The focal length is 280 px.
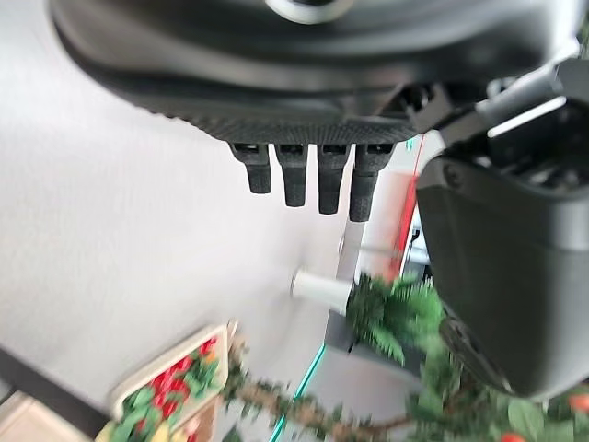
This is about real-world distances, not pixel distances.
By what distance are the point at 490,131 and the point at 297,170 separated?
121 millimetres

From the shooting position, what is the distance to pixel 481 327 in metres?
0.079

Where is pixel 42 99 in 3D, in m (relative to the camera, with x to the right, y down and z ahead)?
(-0.526, -0.255, 0.542)

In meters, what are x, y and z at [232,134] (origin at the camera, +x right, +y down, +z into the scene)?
(-0.022, -0.028, 0.081)

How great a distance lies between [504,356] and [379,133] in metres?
0.069

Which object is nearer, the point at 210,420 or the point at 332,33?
the point at 332,33

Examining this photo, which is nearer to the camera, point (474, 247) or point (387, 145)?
point (474, 247)

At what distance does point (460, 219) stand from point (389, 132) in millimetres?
29

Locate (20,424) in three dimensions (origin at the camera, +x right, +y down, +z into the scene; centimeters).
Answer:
(-30.0, 20.4, 27.6)

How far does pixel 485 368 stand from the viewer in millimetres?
85

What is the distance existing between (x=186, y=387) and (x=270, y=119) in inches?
43.31

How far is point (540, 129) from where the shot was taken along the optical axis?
0.180ft

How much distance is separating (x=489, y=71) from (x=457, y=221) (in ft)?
0.113

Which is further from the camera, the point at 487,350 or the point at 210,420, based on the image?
the point at 210,420

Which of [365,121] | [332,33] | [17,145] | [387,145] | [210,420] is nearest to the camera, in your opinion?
[332,33]

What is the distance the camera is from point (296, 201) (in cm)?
21.0

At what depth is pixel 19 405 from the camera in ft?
0.956

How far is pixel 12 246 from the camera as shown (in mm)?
545

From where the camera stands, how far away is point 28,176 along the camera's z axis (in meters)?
0.548

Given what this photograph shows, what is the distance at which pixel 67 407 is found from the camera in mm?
322

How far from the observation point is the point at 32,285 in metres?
0.591

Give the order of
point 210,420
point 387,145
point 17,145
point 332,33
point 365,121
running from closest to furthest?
point 332,33, point 365,121, point 387,145, point 17,145, point 210,420

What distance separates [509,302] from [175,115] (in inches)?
3.65
